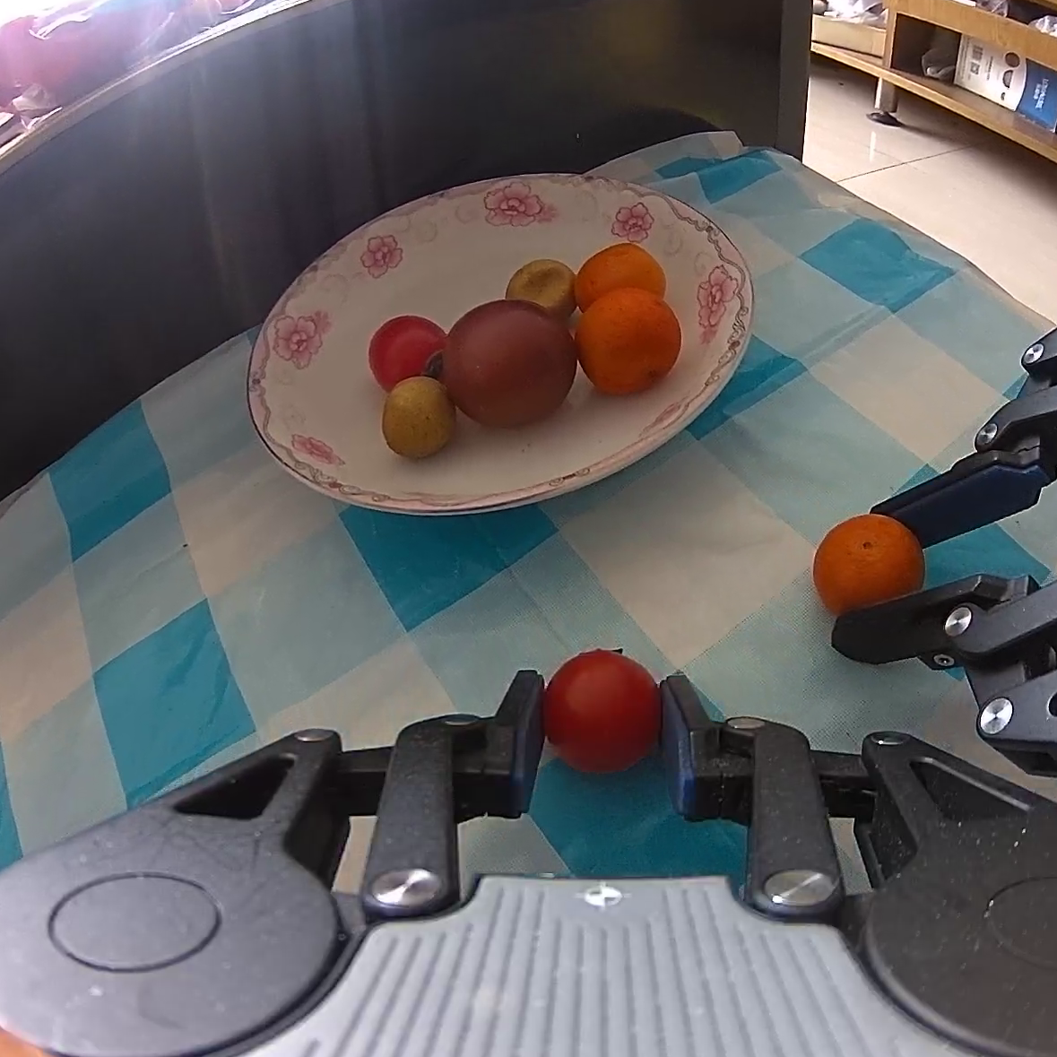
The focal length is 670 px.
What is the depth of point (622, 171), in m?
0.304
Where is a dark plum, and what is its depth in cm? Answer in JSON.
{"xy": [511, 361], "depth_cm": 18.6}
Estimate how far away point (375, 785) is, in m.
0.095
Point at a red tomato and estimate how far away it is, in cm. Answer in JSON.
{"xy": [601, 712], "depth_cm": 13.6}
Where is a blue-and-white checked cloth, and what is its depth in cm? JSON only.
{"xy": [148, 630], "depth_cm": 18.6}
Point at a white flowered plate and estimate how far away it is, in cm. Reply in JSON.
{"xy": [667, 232], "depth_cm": 24.0}
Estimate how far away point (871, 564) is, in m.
0.157
